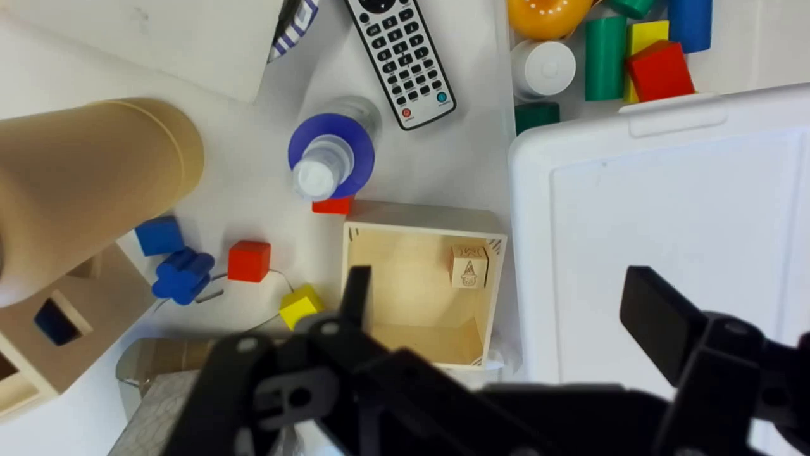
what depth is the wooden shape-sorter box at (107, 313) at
~0.380 meters
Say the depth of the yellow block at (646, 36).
~0.354 meters
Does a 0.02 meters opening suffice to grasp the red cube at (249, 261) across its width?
nope
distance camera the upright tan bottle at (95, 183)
~0.264 meters
